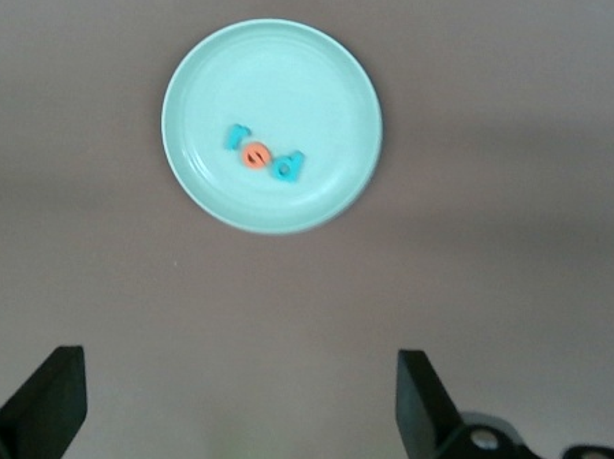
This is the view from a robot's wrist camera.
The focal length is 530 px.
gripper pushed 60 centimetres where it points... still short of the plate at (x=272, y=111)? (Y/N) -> N
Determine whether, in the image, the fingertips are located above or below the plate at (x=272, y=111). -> below
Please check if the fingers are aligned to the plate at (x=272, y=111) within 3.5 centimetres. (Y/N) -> N
